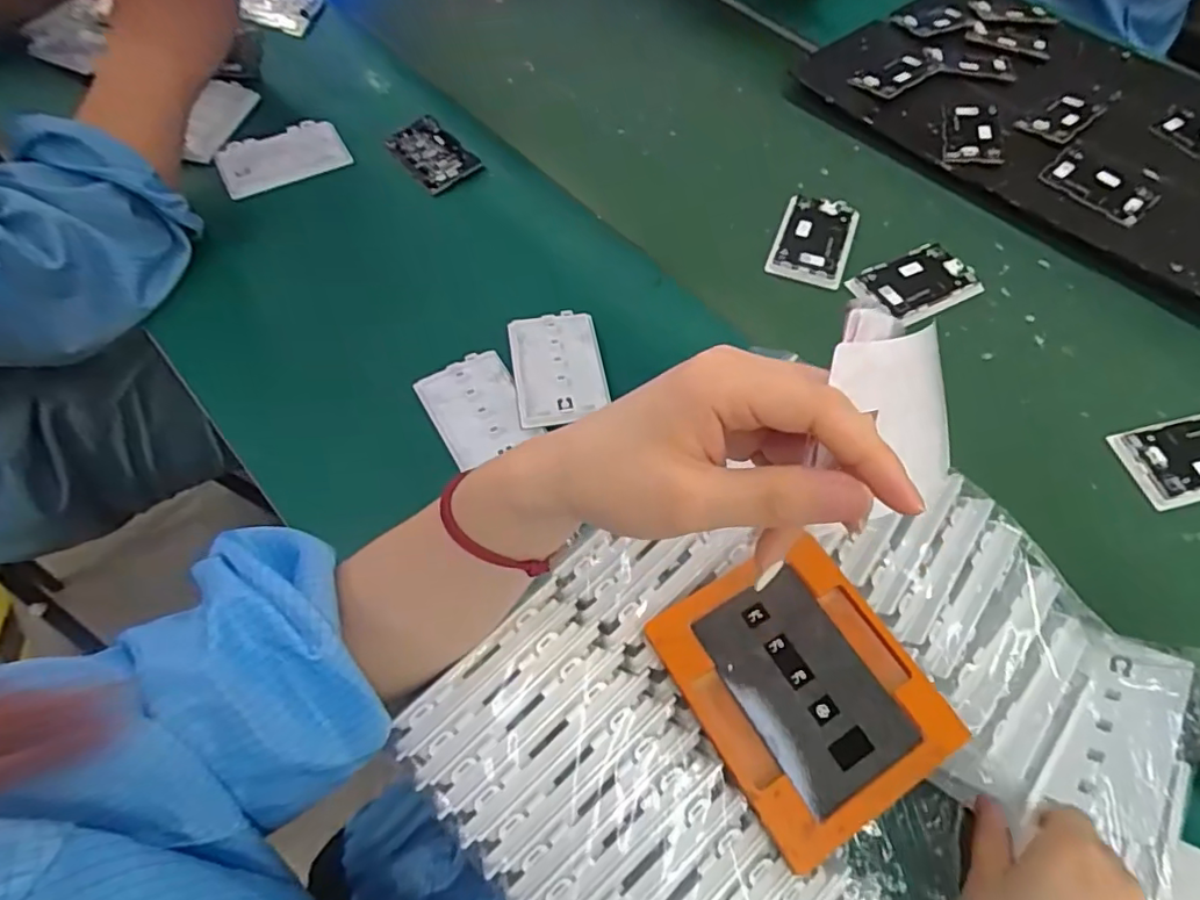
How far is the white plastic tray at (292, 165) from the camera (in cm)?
55.9
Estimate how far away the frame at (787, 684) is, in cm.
32.6
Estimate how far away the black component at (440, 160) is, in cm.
58.9
